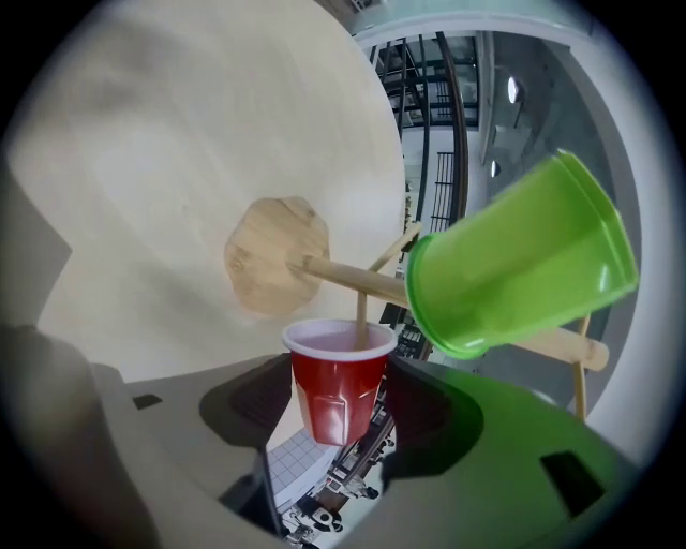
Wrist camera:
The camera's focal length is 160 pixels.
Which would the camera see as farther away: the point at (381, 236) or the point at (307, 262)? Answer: The point at (381, 236)
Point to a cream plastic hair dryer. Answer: There isn't a cream plastic hair dryer in this view.
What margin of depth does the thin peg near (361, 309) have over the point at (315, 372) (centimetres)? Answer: 3.9 centimetres
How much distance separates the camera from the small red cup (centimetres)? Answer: 7.4 centimetres
